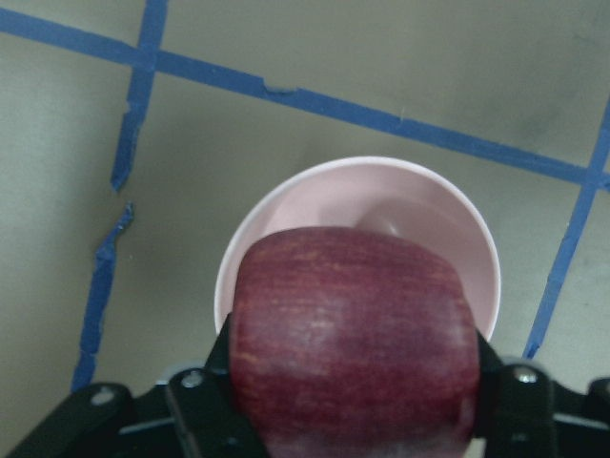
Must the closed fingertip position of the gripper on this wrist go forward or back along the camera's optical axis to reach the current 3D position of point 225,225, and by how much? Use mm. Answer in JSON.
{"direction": "forward", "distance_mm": 63}

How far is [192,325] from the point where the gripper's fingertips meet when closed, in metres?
0.102

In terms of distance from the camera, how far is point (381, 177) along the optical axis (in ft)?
0.687

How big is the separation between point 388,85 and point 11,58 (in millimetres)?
172

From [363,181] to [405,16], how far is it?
0.084 m

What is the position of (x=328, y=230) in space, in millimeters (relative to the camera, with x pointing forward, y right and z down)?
(139, 5, 1)

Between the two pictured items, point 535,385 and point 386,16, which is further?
point 386,16

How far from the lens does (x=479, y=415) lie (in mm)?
116

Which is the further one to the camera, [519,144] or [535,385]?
[519,144]

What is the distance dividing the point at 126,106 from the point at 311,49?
9.0 cm

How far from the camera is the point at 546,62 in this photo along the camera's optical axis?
23.1 centimetres

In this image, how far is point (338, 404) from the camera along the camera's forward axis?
110 mm

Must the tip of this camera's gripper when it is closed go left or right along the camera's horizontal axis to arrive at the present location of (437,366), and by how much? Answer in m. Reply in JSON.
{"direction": "right", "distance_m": 0.020}

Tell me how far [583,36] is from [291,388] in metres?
0.235

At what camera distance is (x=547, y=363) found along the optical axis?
0.869ft

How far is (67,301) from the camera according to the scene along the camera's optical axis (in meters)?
0.218

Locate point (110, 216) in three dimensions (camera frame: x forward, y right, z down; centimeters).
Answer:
(21.3, -9.7, -0.5)

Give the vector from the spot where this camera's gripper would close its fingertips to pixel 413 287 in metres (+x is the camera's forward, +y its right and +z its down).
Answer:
(-0.037, 0.016, -0.022)

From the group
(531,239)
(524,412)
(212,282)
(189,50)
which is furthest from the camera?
(531,239)

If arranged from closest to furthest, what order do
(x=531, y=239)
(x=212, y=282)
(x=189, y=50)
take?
(x=189, y=50), (x=212, y=282), (x=531, y=239)

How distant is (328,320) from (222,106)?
134 mm

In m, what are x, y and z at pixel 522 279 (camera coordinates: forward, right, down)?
(0.252, 0.119, 0.029)

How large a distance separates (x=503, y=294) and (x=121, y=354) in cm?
20.8

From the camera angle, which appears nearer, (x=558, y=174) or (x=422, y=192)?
(x=422, y=192)

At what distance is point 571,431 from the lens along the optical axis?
0.096 m

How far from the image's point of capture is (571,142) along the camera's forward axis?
0.241 metres

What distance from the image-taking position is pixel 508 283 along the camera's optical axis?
251mm
